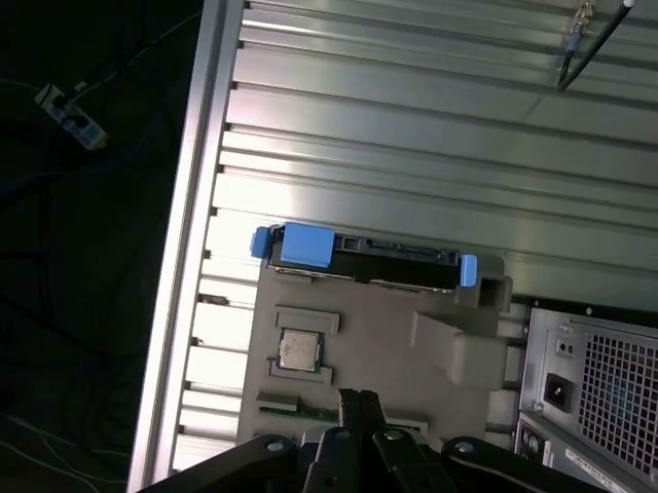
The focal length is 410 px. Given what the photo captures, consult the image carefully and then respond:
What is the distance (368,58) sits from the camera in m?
0.381

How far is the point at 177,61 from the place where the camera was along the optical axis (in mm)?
1218

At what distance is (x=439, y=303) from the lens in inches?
14.35

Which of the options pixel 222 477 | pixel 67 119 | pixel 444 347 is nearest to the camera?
pixel 222 477

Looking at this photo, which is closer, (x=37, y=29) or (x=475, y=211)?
(x=475, y=211)

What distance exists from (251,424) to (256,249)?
218 mm

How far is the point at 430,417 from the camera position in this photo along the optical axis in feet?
1.181

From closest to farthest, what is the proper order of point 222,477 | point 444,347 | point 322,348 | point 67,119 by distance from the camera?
point 222,477 < point 444,347 < point 322,348 < point 67,119

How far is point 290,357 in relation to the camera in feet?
1.144

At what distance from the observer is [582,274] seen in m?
0.376

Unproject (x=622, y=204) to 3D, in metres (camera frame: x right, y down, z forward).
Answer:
(0.278, -0.044, 0.380)

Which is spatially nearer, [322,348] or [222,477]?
[222,477]

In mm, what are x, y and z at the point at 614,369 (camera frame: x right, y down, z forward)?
(194, 80, 273)

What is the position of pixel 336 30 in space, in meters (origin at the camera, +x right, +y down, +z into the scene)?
(0.007, -0.210, 0.381)

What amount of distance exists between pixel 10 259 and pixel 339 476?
140.3 centimetres

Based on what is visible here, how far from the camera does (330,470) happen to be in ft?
0.296

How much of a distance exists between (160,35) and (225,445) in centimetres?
126.4

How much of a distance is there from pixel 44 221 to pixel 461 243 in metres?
1.232

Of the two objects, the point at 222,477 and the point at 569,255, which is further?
the point at 569,255

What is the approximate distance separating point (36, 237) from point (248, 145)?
1098 millimetres

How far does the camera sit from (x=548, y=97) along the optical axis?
1.255ft

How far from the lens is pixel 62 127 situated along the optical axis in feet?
3.887

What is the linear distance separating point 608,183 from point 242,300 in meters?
0.361
